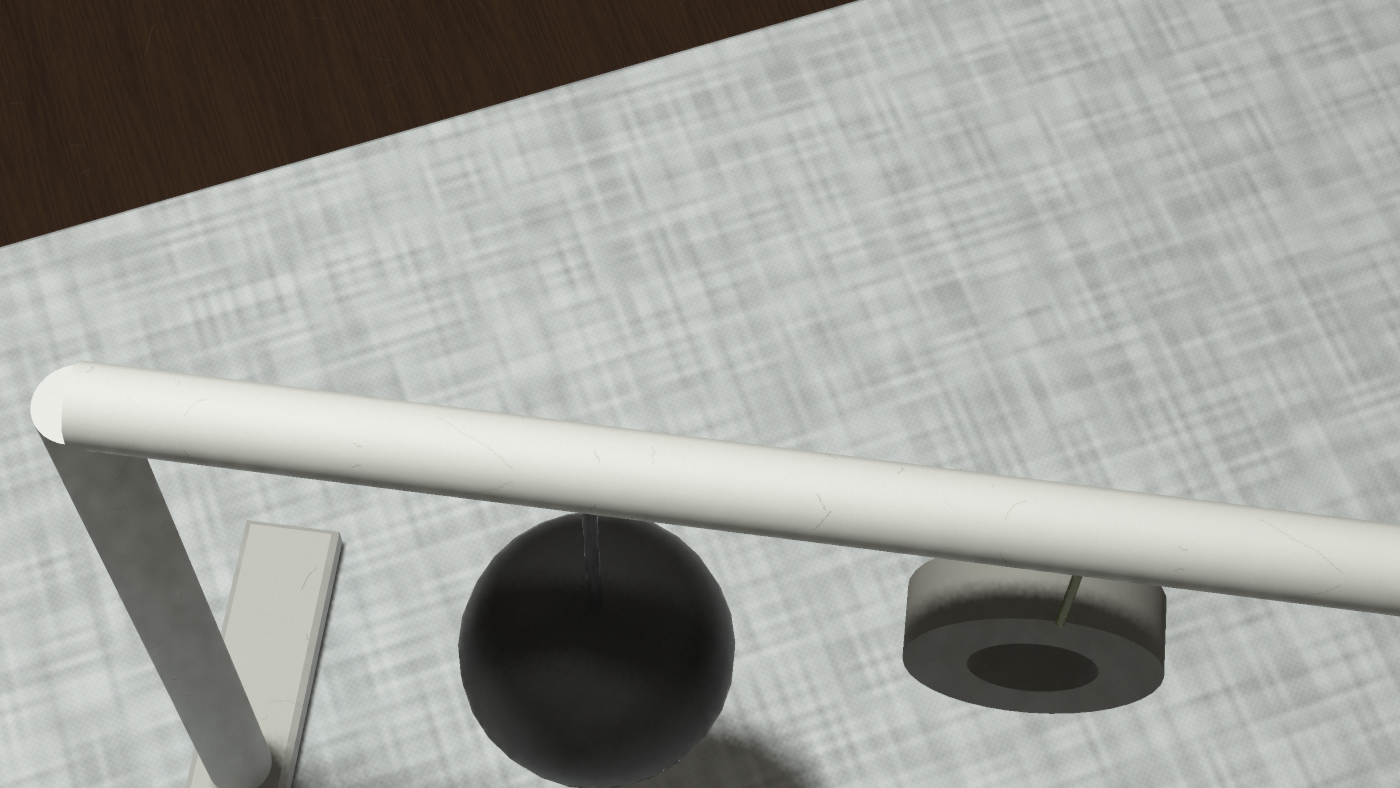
<question>Which object, point <262, 548> or point <173, 672>, has more distance to the camera?</question>
<answer>That would be point <262, 548>.</answer>
<question>Depth check: is point <437, 87> in front of the ball at <601, 664> from the camera's point of view?</question>
<answer>no</answer>
<question>Is point <337, 550> in excess of 500 mm from the lens?</question>
<answer>yes</answer>
<question>How far away from the viewer does point <1382, 273> sit in millimeters?</question>
<answer>It's about 886 mm away.</answer>
<question>Could you tell me how far apart the ball at <601, 664> and point <262, 548> really are in millimeters?</question>
<answer>I'd say 222 mm.</answer>
